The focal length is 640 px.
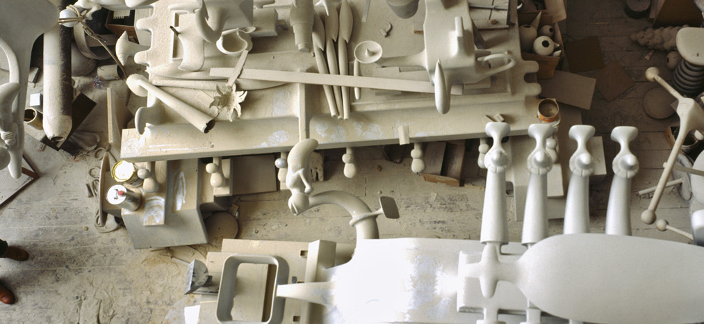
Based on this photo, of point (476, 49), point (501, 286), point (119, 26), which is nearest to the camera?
point (501, 286)

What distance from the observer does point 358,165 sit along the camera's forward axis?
5.08 meters

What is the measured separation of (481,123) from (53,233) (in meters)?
3.59

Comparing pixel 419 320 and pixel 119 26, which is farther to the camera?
pixel 119 26

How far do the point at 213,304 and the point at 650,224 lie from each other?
3.02 m

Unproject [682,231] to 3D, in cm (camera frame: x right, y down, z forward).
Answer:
(205, 44, 381)

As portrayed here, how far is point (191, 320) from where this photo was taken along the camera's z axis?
15.4 feet

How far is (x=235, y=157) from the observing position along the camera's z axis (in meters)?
5.15

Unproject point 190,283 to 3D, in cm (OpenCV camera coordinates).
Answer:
(-105, 79, 447)

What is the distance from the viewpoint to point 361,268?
3.40 m

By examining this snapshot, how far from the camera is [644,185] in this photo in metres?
4.56

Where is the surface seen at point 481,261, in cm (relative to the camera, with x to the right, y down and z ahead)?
(56, 43, 275)

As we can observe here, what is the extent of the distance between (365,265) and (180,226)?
2.14 m

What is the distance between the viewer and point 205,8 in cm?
388

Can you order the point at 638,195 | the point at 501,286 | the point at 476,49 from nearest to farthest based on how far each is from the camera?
the point at 501,286 < the point at 476,49 < the point at 638,195

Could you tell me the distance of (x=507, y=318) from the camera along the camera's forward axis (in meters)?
2.92

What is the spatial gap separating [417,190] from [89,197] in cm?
269

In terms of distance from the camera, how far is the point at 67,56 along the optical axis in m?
5.17

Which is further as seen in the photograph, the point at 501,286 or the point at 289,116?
the point at 289,116

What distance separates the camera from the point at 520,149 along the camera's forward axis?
14.6 feet

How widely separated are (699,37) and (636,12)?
2.72 ft

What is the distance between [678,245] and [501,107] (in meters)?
1.87

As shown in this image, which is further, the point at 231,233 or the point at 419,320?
the point at 231,233
